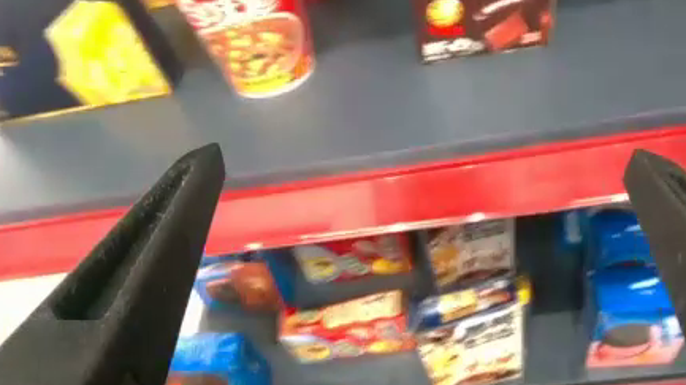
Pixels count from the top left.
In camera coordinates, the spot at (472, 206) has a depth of 12.1in.
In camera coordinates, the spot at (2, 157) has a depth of 15.7in.
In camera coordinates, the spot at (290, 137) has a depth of 13.3in.
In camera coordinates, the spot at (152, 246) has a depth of 3.7in.
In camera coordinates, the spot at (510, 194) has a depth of 11.9in.
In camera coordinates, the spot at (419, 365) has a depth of 26.4in.
